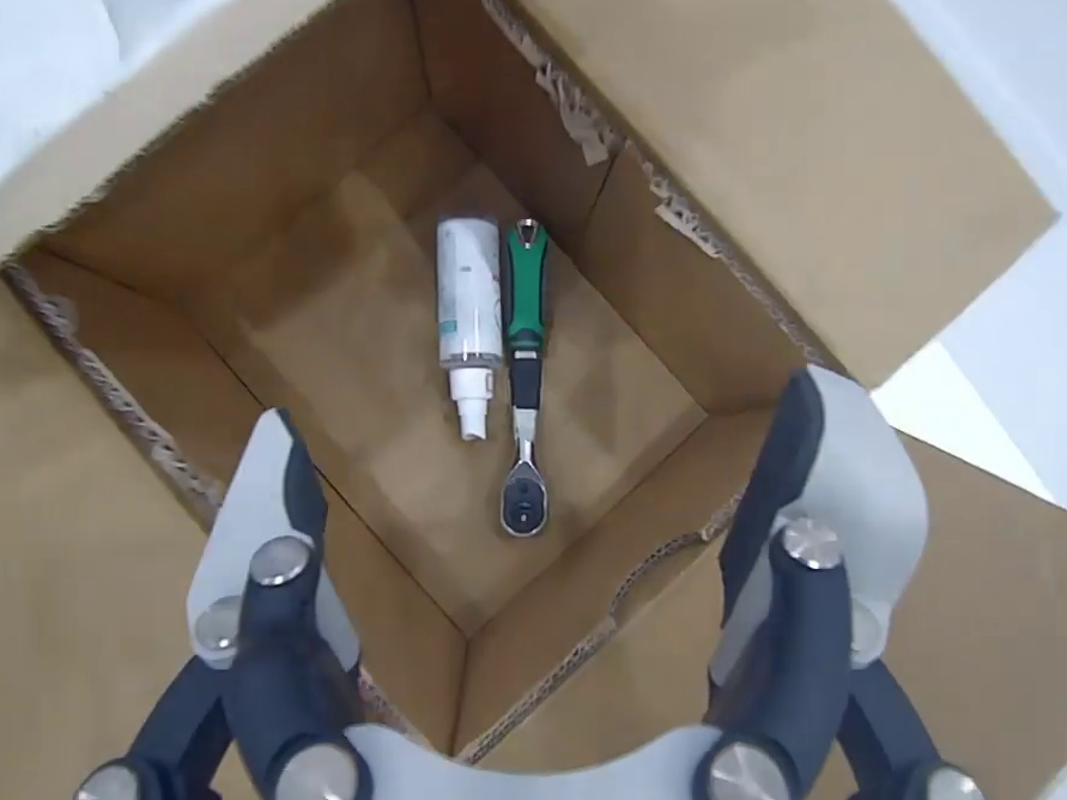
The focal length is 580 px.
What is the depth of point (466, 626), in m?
0.364
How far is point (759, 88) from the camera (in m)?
0.241
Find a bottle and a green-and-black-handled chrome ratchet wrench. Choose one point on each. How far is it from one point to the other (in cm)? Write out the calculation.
Bottle: at (467, 242), depth ≈ 34.8 cm
Green-and-black-handled chrome ratchet wrench: at (526, 242), depth ≈ 36.9 cm
Gap in the image plane ≈ 3.4 cm
Depth gap = 36.9 - 34.8 = 2.1 cm
Distance = √(gap in the image plane² + depth gap²) = √(3.4² + 2.1²) = 4.0 cm
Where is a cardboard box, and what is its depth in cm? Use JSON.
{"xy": [595, 23], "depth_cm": 24.2}
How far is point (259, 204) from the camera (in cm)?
34.5
